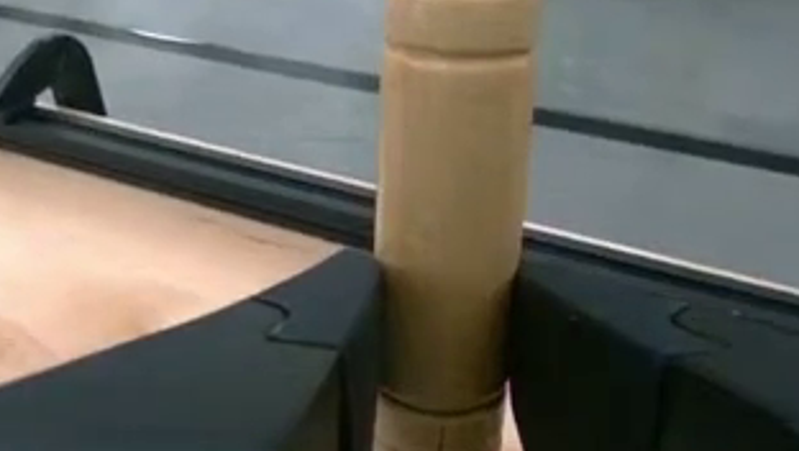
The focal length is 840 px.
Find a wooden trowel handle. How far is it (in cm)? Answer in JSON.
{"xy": [446, 70], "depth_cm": 8.5}
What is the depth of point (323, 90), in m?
2.107
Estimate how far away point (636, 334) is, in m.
0.065
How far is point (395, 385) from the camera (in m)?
0.096
